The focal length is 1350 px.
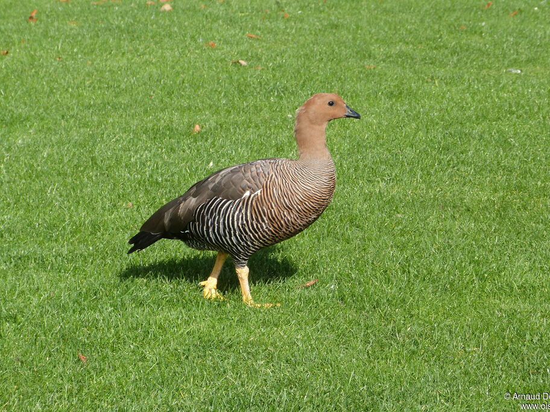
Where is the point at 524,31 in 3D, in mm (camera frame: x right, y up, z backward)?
(5168, 3622, -27982)

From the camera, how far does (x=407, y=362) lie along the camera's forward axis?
1009cm

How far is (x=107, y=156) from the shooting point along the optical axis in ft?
55.7

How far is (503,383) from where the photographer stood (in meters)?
9.58

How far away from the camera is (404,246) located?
13.5 m

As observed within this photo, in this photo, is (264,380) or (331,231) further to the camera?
(331,231)

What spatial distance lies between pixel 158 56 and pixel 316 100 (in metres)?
12.9

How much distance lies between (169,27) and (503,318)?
16.9 m

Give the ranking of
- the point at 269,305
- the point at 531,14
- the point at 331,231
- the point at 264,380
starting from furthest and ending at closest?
the point at 531,14
the point at 331,231
the point at 269,305
the point at 264,380

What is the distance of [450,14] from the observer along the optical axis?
1189 inches

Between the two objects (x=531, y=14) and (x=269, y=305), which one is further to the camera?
(x=531, y=14)

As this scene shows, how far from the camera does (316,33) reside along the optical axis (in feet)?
89.3

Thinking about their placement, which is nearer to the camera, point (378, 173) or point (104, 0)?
point (378, 173)

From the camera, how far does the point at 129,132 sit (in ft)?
61.1

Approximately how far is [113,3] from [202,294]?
728 inches

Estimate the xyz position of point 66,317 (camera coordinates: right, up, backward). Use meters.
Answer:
(-1.66, -0.89, -10.81)

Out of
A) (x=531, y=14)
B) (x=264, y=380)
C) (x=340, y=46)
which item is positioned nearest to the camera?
(x=264, y=380)

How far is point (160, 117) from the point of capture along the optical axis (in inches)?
775

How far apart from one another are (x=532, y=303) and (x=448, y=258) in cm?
155

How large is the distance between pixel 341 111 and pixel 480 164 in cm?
567

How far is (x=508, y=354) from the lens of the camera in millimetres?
10173

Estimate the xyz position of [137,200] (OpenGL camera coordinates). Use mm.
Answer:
(-1527, 57, -15013)

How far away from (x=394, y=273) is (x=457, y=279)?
0.60 m
